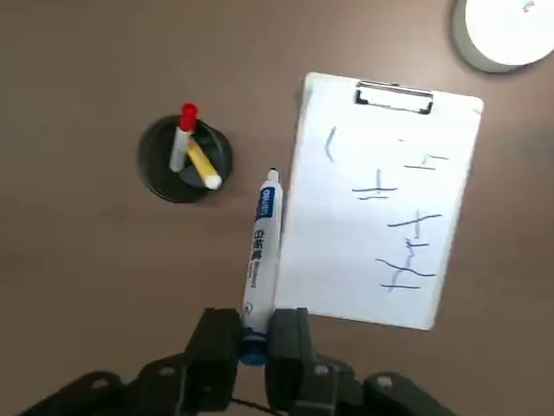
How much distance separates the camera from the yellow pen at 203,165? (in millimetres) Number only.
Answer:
372
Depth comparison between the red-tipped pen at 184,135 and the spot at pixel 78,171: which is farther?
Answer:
spot at pixel 78,171
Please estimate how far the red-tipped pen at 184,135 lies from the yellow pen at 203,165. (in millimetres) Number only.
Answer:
35
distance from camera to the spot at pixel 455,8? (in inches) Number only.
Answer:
17.0
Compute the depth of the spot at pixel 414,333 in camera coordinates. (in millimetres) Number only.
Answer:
493
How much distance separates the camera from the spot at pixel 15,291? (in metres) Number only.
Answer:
0.503
